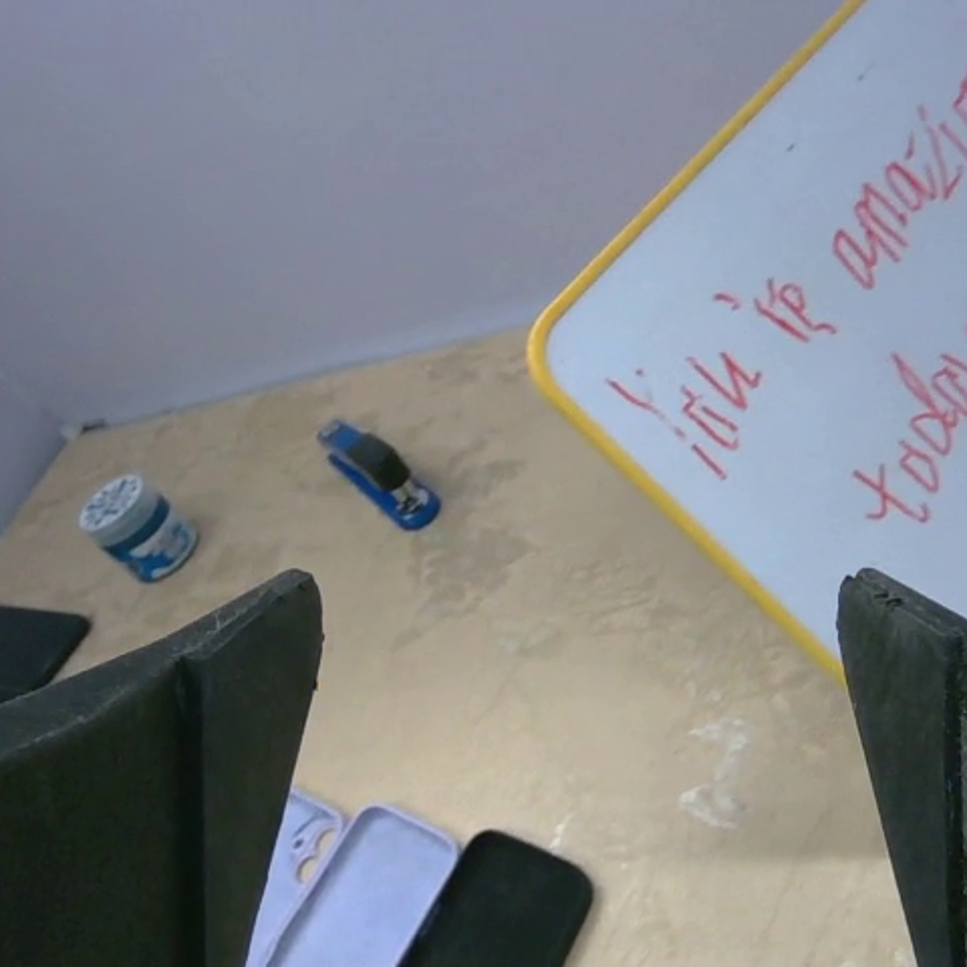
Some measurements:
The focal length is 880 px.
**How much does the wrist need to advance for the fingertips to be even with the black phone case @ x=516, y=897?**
Approx. 0.035 metres.

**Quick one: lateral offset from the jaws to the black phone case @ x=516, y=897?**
Maybe 0.034 metres left.

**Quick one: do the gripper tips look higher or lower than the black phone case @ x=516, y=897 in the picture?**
In the picture, the gripper tips appear higher than the black phone case @ x=516, y=897.

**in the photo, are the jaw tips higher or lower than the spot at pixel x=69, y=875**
In the photo, the jaw tips appear higher than the spot at pixel x=69, y=875.

